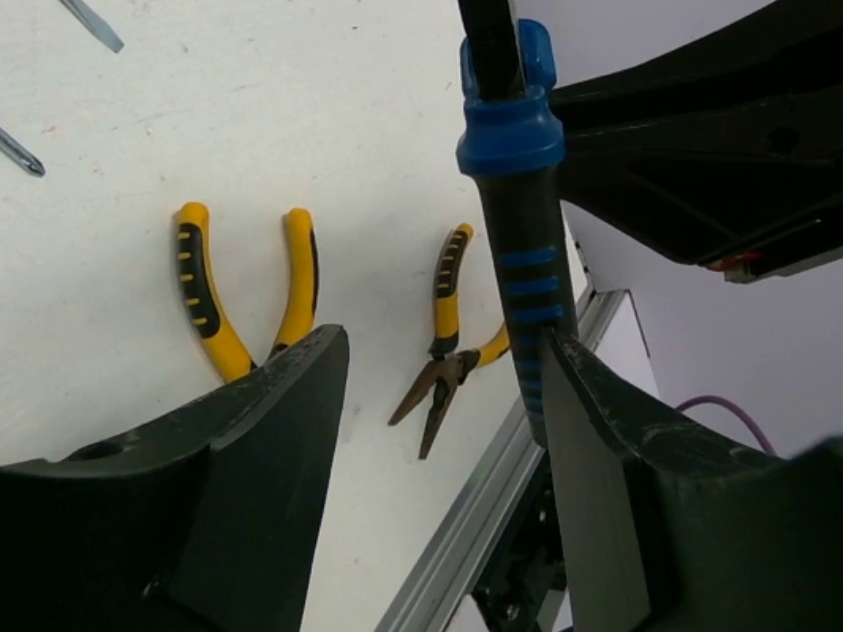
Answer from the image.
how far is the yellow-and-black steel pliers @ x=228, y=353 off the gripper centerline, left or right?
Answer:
3.9 inches to the left or so.
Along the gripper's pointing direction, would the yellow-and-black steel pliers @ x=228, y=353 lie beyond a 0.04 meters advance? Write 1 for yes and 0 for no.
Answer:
1
